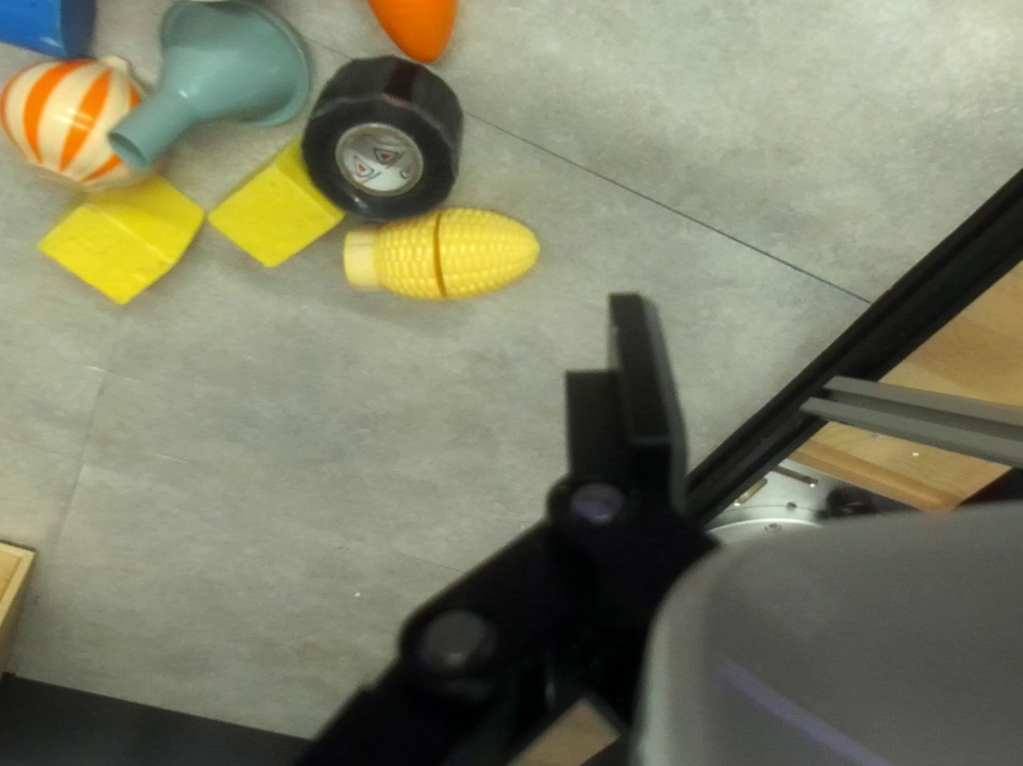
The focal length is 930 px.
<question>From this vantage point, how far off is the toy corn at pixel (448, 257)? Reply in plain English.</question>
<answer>Approximately 367 mm.</answer>
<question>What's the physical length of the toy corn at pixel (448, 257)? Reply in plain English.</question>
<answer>It measures roughly 80 mm.</answer>
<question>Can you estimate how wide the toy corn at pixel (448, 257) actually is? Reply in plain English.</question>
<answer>About 37 mm.</answer>
